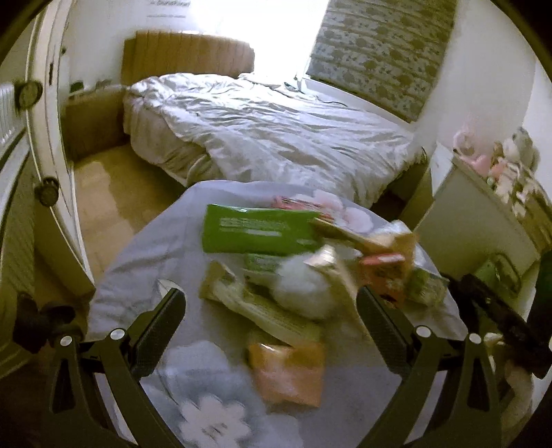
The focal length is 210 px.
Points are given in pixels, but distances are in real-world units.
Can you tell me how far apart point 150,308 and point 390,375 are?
0.283 metres

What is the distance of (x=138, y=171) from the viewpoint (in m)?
1.186

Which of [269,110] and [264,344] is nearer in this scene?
[264,344]

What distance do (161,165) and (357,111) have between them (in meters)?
1.621

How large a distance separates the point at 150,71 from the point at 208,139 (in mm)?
1656

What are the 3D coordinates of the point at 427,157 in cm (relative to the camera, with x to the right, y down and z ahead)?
(134.7, -62.9, 139.2)

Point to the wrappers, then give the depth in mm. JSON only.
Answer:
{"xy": [264, 263], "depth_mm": 245}

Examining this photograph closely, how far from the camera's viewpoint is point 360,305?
0.101 metres

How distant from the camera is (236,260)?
254 millimetres

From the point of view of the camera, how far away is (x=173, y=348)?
162 mm

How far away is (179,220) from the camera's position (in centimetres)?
26.9

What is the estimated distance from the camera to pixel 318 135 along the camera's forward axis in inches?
41.95

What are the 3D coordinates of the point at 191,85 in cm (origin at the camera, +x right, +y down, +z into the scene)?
(-71.2, -128.9, 146.6)

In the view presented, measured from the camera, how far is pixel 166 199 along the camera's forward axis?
1.075 metres

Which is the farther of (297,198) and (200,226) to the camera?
(297,198)

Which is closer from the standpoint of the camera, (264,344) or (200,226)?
(264,344)

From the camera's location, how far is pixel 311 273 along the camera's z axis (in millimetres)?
186

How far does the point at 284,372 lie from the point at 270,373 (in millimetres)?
13
